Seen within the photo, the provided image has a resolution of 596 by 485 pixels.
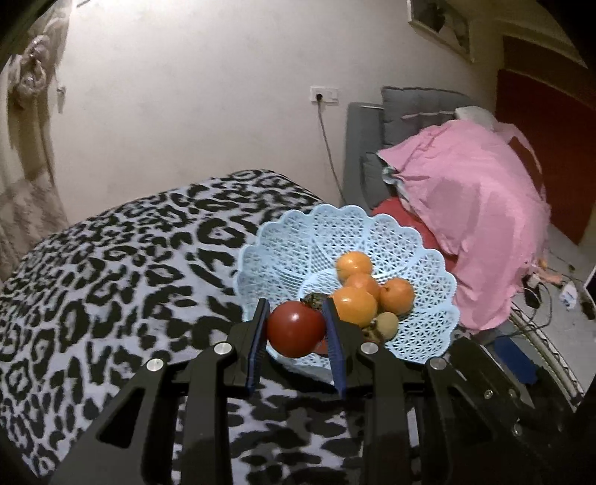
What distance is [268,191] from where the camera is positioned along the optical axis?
16.75 inches

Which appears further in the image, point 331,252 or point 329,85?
point 329,85

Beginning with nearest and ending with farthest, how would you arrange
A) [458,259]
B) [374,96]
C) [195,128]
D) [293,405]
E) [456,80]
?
[293,405]
[458,259]
[195,128]
[374,96]
[456,80]

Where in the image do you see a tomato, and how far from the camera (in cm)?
(296, 328), 10.0 cm

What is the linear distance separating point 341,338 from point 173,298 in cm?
21.6

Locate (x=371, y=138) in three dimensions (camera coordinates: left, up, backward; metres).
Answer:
(-0.452, 0.638, -1.197)

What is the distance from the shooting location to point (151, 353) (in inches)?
6.99

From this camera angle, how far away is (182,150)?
942 millimetres

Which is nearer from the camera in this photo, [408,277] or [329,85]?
[408,277]

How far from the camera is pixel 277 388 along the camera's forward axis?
166mm

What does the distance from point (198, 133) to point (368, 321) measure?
1097 mm

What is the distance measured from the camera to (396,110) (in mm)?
1021

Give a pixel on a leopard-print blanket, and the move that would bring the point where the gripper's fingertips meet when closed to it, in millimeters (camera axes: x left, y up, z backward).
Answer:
(112, 261), offset (276, 11, -134)

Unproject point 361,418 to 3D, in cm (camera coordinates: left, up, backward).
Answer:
(-5.4, -14.1, -14.3)

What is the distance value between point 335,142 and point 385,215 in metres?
1.154

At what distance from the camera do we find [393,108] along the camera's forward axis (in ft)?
3.349

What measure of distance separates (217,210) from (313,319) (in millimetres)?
324

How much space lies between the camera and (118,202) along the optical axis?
2.989 ft

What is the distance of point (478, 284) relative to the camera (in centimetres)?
68.6
